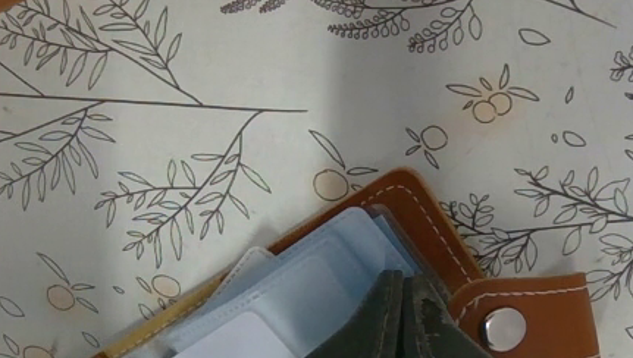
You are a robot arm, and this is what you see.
Input: What's the camera's distance to pixel 366,330?
(A) 103 millimeters (B) 196 millimeters
Output: A
Input: Estimate how far from the lens pixel 384,106 is.
(A) 144 millimeters (B) 331 millimeters (C) 219 millimeters (D) 95 millimeters
Output: A
Input: what's the real distance pixel 140,311 to pixel 438,28
(A) 66 millimeters (B) 24 millimeters (C) 40 millimeters (D) 111 millimeters
Output: D
Input: Between pixel 140,311 and pixel 616,3, which is at greater depth?
(A) pixel 616,3 (B) pixel 140,311
Output: B
Input: Can you tell how far pixel 121,12 is from the camera?
(A) 75 millimeters (B) 158 millimeters
Output: B
Input: depth of pixel 438,28
(A) 251 millimeters (B) 462 millimeters (C) 136 millimeters (D) 851 millimeters
Output: C
Input: Could you estimate how far pixel 329,275 is from the camera?
(A) 148 millimeters (B) 75 millimeters
Output: A
